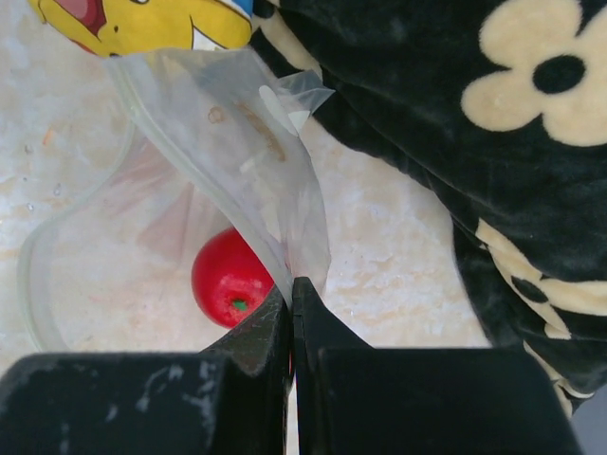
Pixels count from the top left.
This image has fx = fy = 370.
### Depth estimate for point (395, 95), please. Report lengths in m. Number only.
0.284

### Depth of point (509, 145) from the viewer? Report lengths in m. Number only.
0.252

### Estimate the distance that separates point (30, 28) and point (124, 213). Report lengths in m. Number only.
0.163

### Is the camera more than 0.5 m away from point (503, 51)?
No

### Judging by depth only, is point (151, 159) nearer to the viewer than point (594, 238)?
No

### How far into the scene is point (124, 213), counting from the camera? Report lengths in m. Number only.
0.323

